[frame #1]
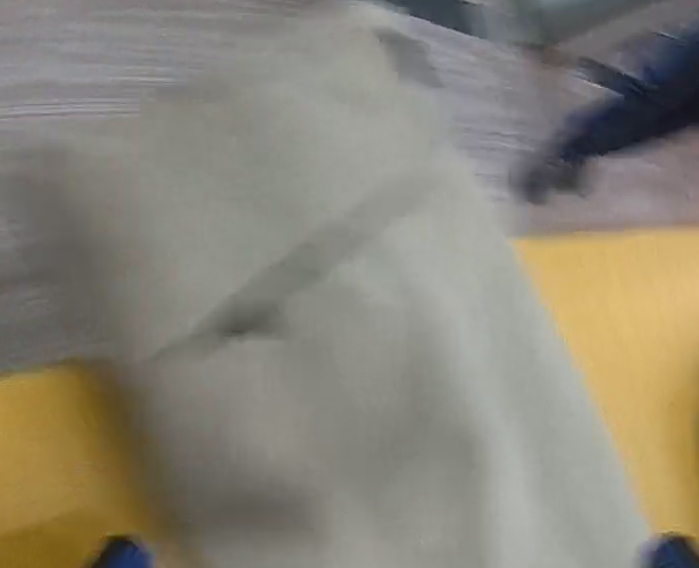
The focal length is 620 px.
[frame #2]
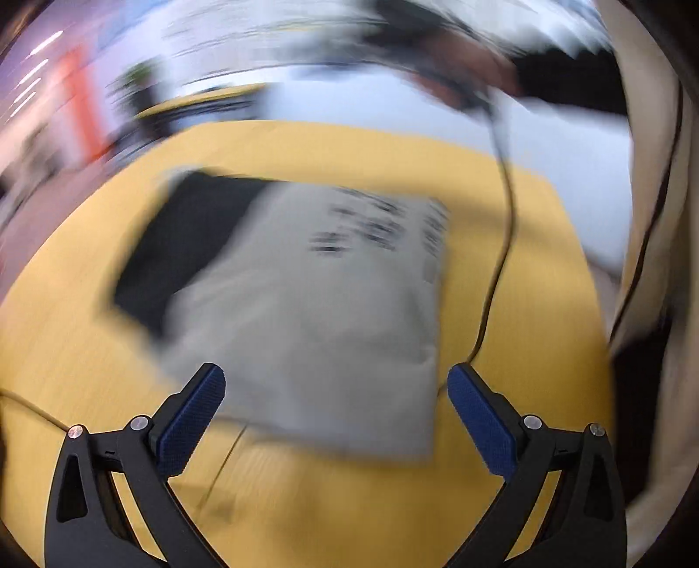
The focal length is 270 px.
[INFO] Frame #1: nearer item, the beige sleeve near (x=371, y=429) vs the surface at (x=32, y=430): the surface at (x=32, y=430)
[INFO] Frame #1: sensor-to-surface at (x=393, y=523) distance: 166 millimeters
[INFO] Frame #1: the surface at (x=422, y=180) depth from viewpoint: 214 millimeters
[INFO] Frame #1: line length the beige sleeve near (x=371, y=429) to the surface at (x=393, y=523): 28 millimeters
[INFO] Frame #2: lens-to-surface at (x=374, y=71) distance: 1187 millimeters
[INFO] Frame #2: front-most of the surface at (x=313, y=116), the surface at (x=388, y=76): the surface at (x=388, y=76)
